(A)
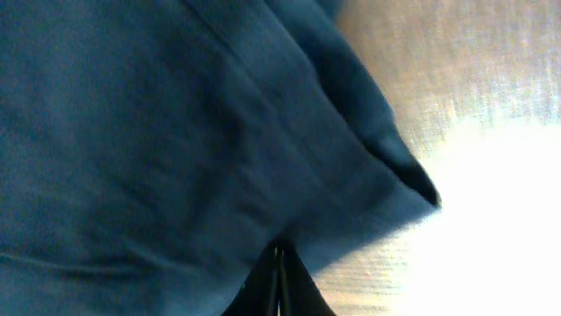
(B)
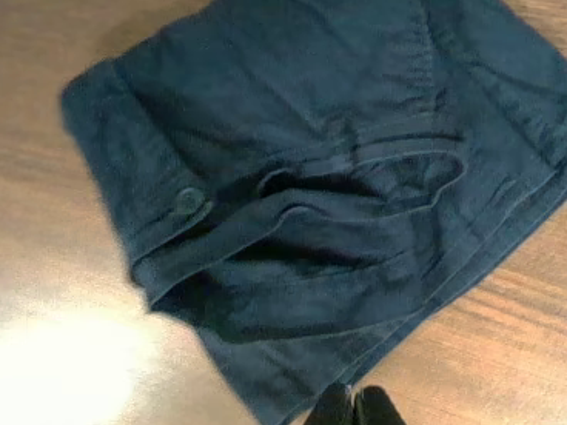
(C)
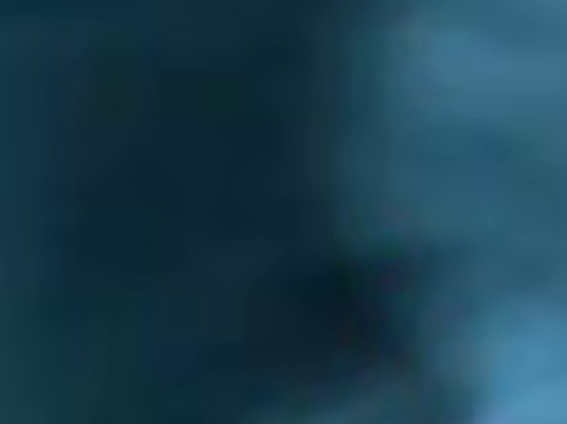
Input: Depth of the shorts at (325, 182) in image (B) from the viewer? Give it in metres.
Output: 0.345
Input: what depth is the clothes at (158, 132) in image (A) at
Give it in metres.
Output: 0.104
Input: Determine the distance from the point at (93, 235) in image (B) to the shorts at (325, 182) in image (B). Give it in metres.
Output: 0.206
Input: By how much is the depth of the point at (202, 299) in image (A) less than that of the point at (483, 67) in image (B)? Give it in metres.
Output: 0.205
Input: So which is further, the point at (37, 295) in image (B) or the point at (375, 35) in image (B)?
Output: point at (37, 295) in image (B)
